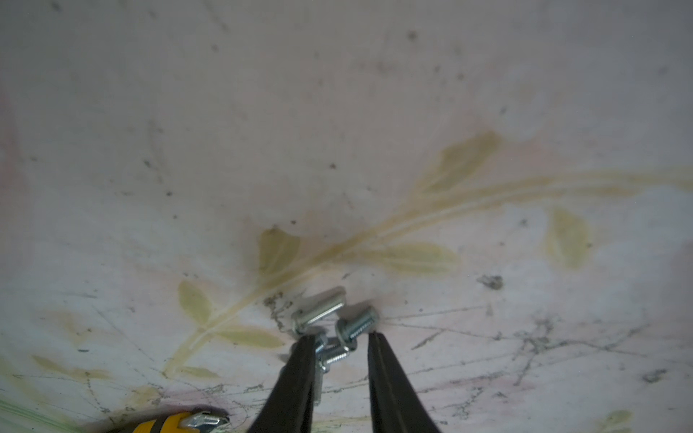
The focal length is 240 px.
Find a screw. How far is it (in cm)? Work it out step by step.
Position in the image: (352, 328)
Edge pixels: (340, 342), (369, 306)
Apparent size = sqrt((369 - 340)**2 + (342 - 306)**2) = 46 px
True size ~ 1.8 cm
Depth = focal length * true size / apparent size = 240 * 1.8 / 46 = 9.4 cm
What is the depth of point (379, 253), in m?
0.076
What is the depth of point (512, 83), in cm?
4.9
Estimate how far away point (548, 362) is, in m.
0.109
